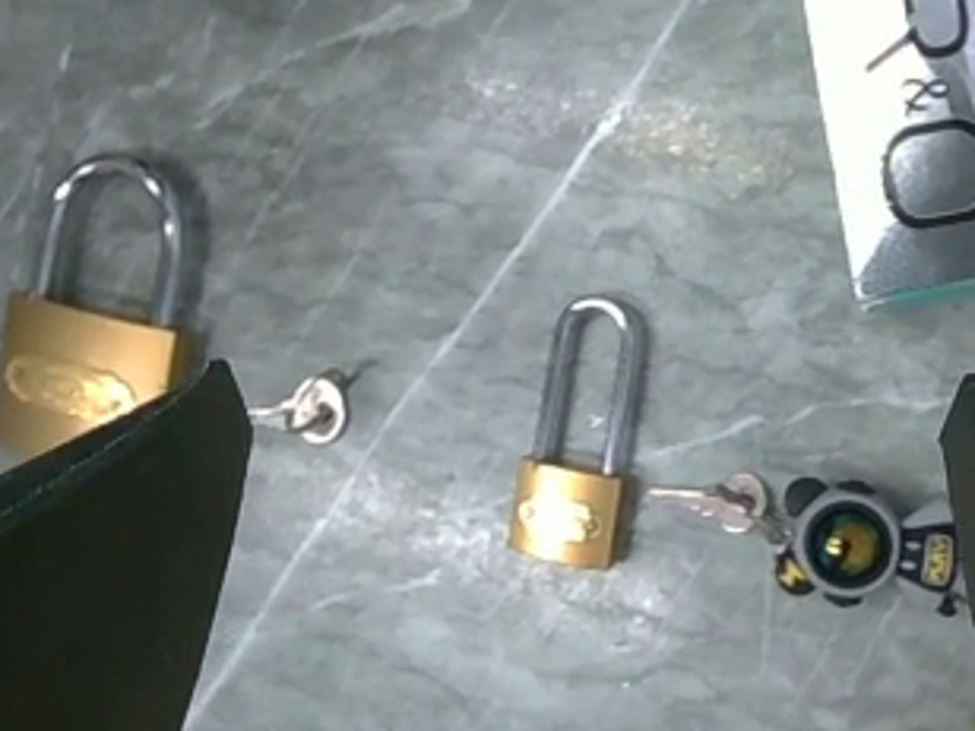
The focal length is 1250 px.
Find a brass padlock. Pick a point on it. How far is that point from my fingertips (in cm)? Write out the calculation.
Where the fingertips would meet: pixel (589, 410), depth ~ 14.9 cm
Brass padlock: pixel (565, 507), depth ~ 33.9 cm
Ahead = object depth - fingertip depth = 33.9 - 14.9 = 19.0 cm
Right of the fingertips ~ -1.3 cm
Down from the fingertips ~ 5.0 cm
Straight-line distance = sqrt(ahead**2 + right**2 + down**2) = sqrt(19.0**2 + (-1.3)**2 + 5.0**2) = 19.7 cm
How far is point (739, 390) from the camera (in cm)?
33.9
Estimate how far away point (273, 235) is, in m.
0.39
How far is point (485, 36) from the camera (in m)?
0.36
